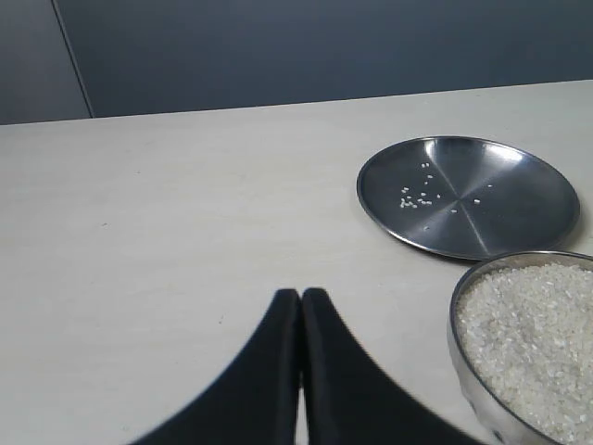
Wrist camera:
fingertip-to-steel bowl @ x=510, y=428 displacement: Right 9.8cm, then down 10.1cm, then forward 6.2cm.
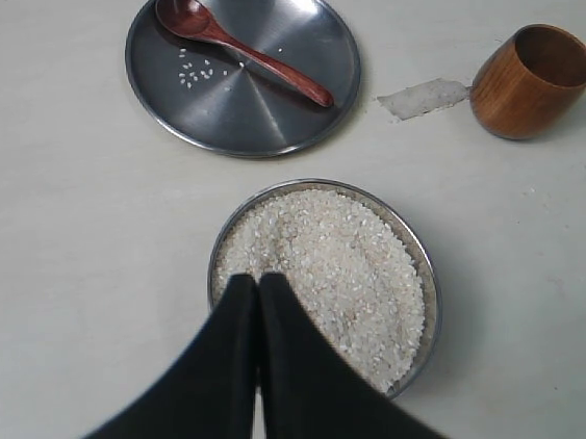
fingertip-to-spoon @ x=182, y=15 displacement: Left 6.2cm, then up 4.6cm, then forward 37.5cm.
